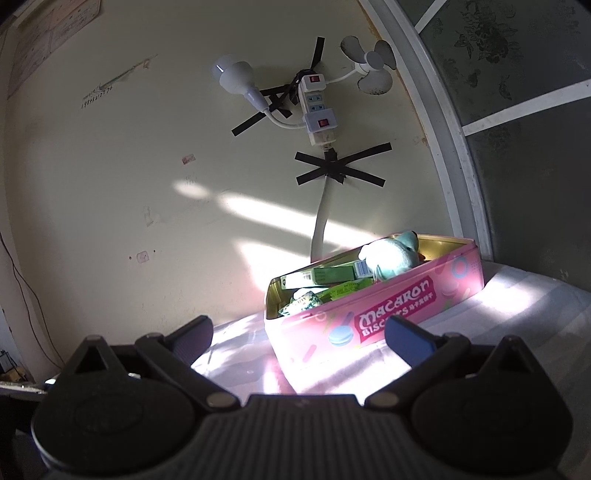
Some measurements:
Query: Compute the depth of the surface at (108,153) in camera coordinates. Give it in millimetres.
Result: The range from the camera to the surface at (108,153) is 542mm.
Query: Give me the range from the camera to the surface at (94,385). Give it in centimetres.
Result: The surface at (94,385) is at a depth of 4.7cm.
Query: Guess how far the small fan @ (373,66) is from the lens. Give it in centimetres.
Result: From the lens, the small fan @ (373,66) is about 40.2cm away.
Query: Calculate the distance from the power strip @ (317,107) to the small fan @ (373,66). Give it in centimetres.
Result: The Euclidean distance from the power strip @ (317,107) to the small fan @ (373,66) measures 15.7cm.
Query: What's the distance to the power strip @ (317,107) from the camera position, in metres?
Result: Relative to the camera, the power strip @ (317,107) sits at a depth of 0.523m.
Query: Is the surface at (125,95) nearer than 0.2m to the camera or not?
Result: no
